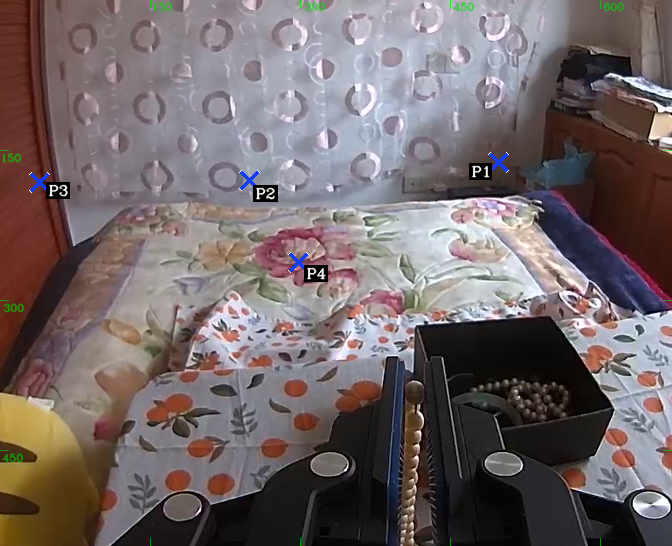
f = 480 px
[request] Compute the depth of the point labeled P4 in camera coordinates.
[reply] 1.20 metres.
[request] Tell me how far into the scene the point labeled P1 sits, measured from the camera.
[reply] 2.23 metres.
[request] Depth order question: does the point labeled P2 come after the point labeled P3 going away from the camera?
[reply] Yes.
